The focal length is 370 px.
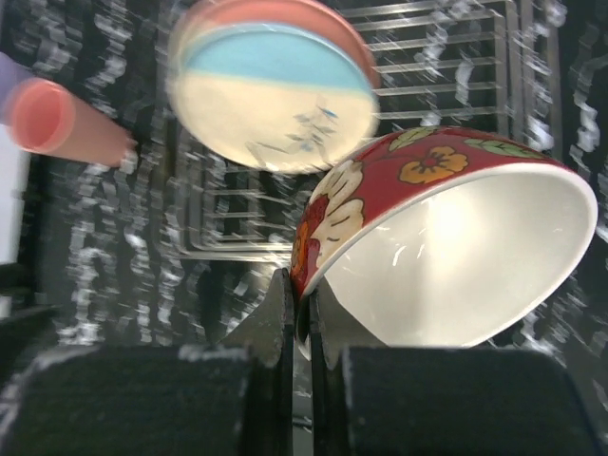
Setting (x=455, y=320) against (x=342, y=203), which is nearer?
(x=342, y=203)

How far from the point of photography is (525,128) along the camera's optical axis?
44.3 centimetres

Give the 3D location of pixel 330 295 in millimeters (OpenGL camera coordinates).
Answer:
(7, -20, -114)

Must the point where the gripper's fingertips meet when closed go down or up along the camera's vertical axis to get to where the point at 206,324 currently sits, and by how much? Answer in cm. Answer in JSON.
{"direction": "down", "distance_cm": 10.8}

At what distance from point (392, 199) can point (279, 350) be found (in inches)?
1.91

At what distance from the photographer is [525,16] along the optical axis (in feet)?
1.48

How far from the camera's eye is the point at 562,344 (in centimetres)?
42.0

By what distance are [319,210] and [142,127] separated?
519 mm

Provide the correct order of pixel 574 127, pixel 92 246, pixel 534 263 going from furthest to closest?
pixel 92 246 > pixel 574 127 > pixel 534 263

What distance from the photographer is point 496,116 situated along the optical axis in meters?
0.45

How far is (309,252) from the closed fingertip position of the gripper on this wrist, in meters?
0.04

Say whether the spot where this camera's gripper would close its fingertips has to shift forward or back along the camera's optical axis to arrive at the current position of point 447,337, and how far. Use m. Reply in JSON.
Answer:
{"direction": "forward", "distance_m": 0.028}

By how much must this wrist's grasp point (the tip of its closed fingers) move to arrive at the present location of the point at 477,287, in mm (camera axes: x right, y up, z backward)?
(82, -7, -26)

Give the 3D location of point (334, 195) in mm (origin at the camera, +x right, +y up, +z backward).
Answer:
(9, 12, -119)

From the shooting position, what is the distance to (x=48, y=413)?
30 millimetres

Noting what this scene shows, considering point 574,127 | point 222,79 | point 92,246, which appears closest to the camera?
point 222,79

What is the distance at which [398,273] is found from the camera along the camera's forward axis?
181 mm

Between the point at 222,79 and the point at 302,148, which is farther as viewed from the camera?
the point at 302,148

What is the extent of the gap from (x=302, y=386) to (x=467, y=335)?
349 mm

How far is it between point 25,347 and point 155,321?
302 mm

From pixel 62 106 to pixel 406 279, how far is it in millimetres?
493

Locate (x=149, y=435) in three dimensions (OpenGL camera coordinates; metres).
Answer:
(-0.012, -0.016, -0.029)

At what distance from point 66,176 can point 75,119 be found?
7.10 inches

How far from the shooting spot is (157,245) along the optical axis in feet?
1.75

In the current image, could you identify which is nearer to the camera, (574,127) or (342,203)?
(342,203)

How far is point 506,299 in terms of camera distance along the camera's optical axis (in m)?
0.17

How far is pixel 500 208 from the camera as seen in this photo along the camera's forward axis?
15.8 cm
